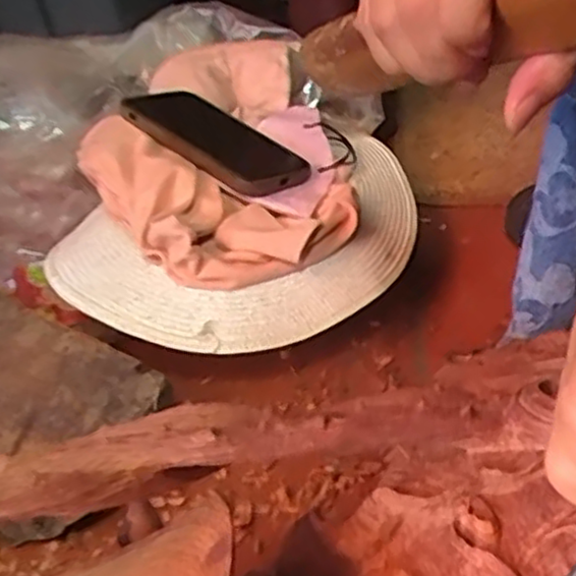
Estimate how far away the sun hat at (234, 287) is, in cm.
63.1
